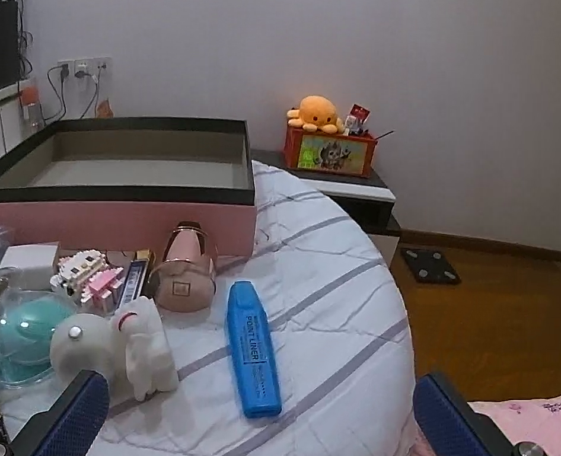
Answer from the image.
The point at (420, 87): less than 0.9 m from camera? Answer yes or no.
No
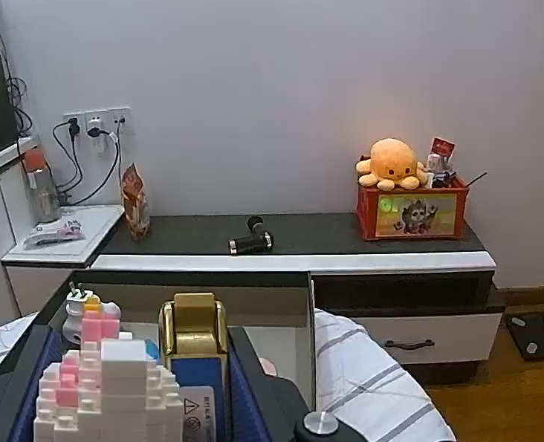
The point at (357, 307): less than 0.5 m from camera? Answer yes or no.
No
